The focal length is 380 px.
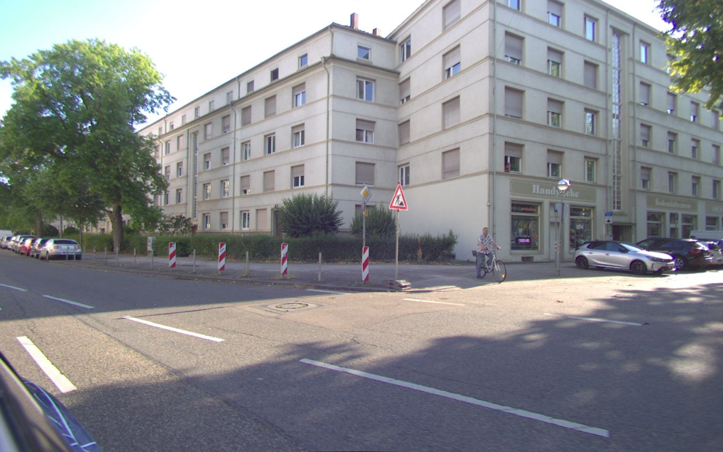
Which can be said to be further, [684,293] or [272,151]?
[272,151]

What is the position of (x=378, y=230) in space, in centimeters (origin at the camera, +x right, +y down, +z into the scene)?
(121, 32, 2011)

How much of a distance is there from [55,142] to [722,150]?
53562 mm

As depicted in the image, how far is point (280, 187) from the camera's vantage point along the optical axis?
2955cm

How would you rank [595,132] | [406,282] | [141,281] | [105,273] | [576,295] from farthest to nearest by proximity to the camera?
[595,132], [105,273], [141,281], [406,282], [576,295]

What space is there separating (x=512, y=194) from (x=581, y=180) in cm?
645

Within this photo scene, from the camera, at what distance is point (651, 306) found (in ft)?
25.4

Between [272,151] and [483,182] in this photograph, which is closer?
[483,182]

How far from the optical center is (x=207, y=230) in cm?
3827

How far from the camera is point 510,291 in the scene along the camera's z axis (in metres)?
10.1

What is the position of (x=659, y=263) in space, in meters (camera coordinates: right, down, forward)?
(12.96, 1.60, 16.04)

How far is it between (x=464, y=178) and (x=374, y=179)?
25.1ft

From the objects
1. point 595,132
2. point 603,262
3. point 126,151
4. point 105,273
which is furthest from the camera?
point 126,151

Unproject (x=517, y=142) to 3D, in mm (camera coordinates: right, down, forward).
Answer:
(9025, -4449, 20985)

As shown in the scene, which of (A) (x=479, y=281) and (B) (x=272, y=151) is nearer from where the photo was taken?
(A) (x=479, y=281)

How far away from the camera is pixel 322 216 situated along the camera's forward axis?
70.3 feet

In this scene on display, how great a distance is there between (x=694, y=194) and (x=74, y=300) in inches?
1608

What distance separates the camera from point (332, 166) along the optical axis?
25.7 metres

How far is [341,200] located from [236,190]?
13.0 meters

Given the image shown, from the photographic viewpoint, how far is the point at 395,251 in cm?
1871

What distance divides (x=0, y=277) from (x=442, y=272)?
1755 centimetres

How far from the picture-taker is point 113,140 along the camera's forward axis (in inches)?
1063

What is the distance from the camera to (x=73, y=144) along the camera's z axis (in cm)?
2845
